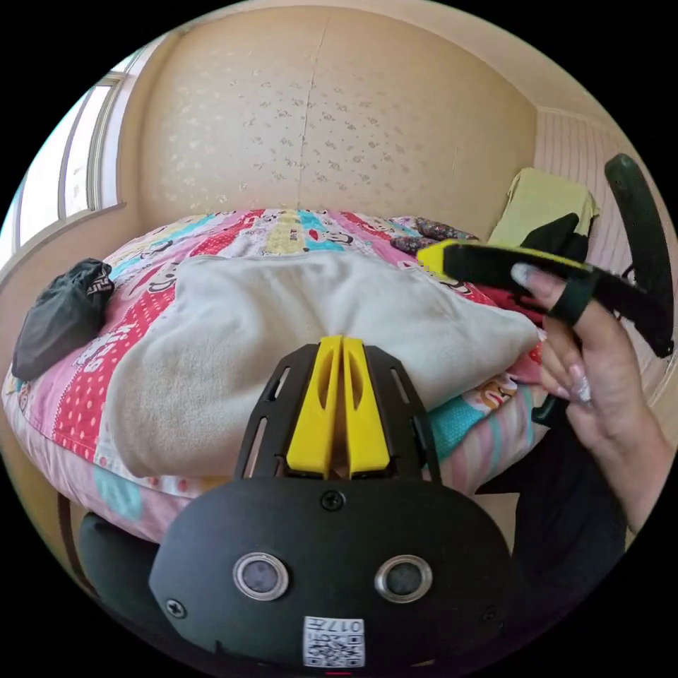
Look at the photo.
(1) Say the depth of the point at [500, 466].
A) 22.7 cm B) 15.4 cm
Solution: B
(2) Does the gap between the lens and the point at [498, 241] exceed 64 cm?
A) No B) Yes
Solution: B
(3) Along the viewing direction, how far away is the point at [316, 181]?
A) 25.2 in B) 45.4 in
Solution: B
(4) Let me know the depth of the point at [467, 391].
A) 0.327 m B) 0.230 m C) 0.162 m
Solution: C
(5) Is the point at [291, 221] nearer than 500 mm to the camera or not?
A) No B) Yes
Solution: A
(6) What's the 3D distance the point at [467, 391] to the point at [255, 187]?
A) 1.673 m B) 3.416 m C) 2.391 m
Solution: A
